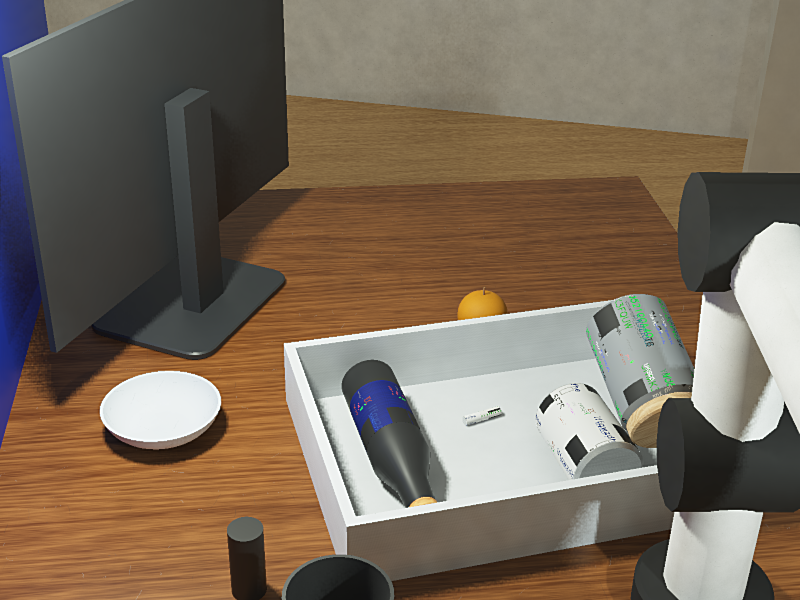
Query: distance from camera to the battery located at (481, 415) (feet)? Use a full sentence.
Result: Measured from the camera, the battery located at (481, 415) is 4.1 ft away.
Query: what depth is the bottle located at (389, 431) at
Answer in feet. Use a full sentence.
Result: The distance from the camera to the bottle located at (389, 431) is 3.8 ft.
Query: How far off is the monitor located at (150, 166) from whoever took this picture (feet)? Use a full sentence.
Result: The monitor located at (150, 166) sits 4.3 ft from the camera.
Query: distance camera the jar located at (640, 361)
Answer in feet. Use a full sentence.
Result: In this image, the depth of the jar located at (640, 361) is roughly 3.7 ft.
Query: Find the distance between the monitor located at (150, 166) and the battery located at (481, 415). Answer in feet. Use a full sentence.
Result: distance from the monitor located at (150, 166) to the battery located at (481, 415) is roughly 1.5 ft
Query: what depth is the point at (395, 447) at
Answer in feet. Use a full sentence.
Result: The distance between the lens and the point at (395, 447) is 3.7 ft.
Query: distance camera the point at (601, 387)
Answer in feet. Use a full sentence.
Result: The point at (601, 387) appears at a camera distance of 4.3 ft.
